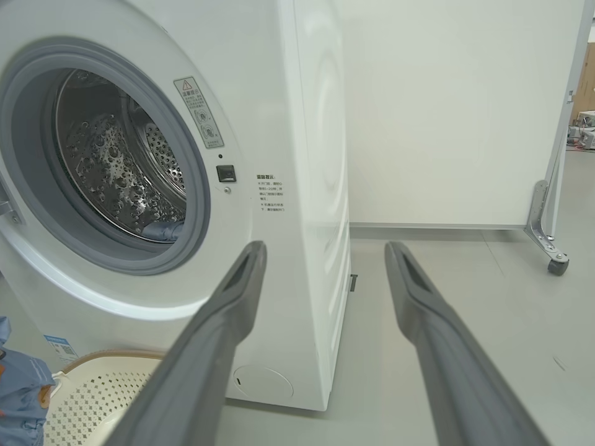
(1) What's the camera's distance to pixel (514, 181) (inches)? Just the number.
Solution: 36.0
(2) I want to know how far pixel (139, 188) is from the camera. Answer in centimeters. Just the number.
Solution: 65.9
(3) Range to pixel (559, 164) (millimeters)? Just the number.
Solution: 864
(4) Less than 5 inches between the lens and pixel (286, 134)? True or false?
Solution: false
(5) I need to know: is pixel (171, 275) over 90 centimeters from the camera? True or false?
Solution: false
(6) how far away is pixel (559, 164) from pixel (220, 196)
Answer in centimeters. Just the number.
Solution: 102.6
